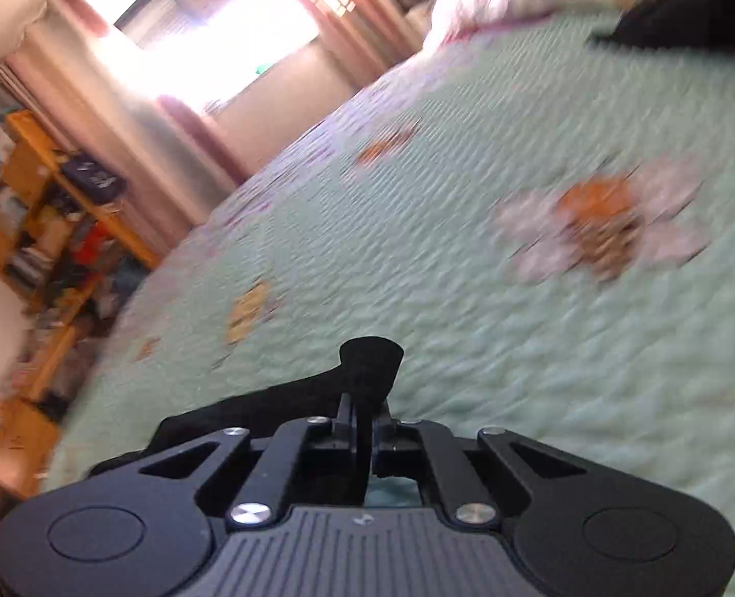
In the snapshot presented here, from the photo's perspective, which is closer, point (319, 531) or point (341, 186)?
point (319, 531)

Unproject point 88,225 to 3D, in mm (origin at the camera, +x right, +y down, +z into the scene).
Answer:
(-1681, -457, 1839)

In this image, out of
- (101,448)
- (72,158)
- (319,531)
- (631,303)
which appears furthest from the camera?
(72,158)

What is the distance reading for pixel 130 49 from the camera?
170.6 cm

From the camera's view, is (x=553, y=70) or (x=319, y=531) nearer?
(x=319, y=531)

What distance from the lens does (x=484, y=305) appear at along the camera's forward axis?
0.707ft

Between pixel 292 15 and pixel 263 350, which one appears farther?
pixel 292 15

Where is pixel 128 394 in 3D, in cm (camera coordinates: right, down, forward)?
(-42.8, 16.9, 57.4)

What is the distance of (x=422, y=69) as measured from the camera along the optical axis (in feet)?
3.258

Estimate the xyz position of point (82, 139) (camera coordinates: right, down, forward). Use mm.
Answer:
(-1816, -1039, 1789)

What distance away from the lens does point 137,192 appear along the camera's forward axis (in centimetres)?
205.9

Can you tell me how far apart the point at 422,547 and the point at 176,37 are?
3.352m

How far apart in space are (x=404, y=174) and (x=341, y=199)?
0.363ft

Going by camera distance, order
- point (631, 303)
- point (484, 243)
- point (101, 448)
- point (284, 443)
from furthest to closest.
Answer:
point (101, 448), point (484, 243), point (631, 303), point (284, 443)

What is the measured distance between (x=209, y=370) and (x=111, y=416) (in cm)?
35.8

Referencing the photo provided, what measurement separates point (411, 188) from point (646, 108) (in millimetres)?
252

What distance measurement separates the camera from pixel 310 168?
836mm

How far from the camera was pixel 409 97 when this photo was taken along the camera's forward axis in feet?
2.520

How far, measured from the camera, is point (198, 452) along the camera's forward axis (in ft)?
0.252

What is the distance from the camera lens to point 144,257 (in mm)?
2062

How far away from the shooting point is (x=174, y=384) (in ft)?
1.474

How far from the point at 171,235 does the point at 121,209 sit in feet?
1.290

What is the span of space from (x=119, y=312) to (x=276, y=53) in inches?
78.02
